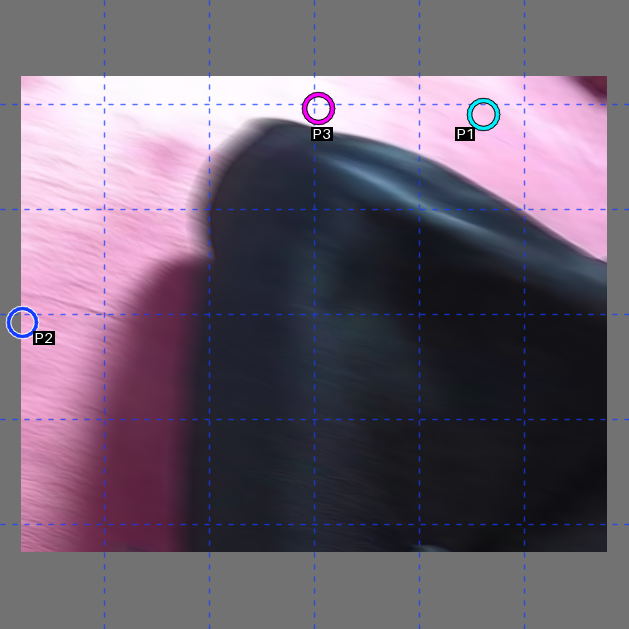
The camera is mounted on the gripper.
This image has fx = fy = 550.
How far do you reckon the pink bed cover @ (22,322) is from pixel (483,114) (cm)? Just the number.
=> 45.0
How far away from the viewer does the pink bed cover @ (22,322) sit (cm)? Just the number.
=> 18.3
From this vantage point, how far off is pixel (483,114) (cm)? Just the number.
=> 48.7
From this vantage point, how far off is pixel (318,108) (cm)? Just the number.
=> 34.9
